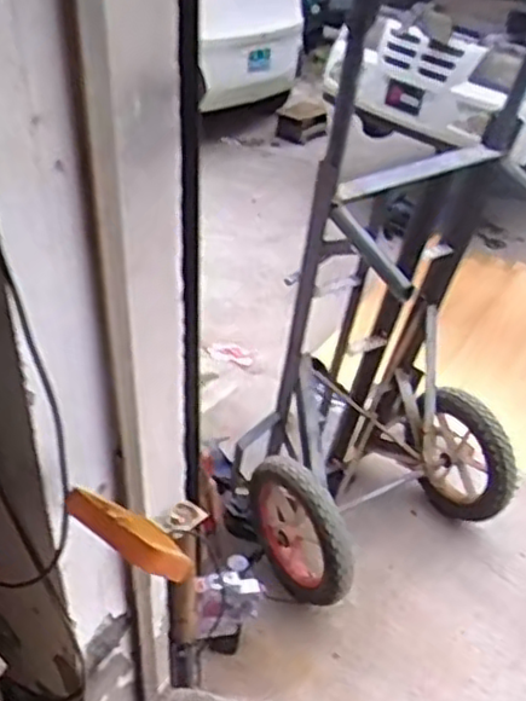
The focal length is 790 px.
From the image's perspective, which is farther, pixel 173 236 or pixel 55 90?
pixel 173 236

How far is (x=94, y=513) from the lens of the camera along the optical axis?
23.43 inches

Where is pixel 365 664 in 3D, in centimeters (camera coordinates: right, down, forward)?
(22.7, 69.2, 167.3)

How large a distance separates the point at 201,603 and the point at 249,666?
0.993 meters

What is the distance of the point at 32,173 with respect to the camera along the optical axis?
801mm

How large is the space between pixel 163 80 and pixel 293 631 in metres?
1.209

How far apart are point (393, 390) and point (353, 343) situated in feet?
1.011

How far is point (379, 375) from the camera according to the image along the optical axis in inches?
77.83

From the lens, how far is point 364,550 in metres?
1.886

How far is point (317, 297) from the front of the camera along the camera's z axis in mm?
1686

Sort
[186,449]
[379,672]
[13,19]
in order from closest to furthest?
[13,19] < [186,449] < [379,672]

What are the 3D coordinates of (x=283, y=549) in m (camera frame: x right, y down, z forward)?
(0.047, 0.459, 1.781)

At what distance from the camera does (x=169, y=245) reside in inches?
39.99

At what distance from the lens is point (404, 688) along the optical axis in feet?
5.355

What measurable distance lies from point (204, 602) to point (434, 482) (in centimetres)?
145.2

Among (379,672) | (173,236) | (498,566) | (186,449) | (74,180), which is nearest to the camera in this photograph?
(74,180)

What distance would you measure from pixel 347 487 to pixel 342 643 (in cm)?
54.1

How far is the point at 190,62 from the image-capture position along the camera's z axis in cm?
95.9

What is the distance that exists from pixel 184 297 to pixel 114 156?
245mm

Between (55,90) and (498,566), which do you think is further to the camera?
(498,566)

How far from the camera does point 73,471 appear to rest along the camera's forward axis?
3.367ft

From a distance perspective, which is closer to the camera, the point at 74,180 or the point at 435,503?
the point at 74,180

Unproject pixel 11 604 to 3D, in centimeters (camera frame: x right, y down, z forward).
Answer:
(-40.4, 40.8, 123.2)
